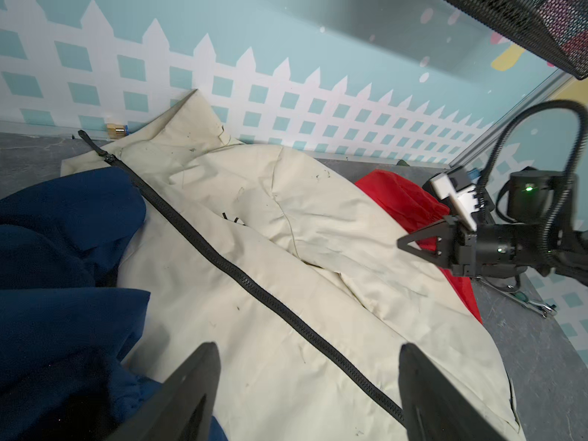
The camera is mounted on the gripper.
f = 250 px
Query: Give the distance from the end effector fingertips to the zipper slider at column 109, row 157. I need it in mm. Answer in a sentence.
Result: The straight-line distance between the gripper tips and the zipper slider at column 109, row 157 is 385 mm.
